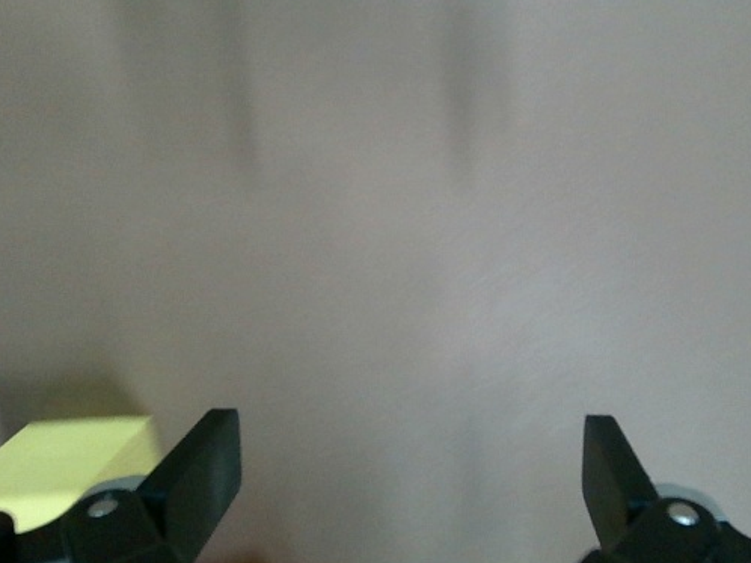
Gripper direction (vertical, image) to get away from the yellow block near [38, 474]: up.
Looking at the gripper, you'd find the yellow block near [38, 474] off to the left in this shot.
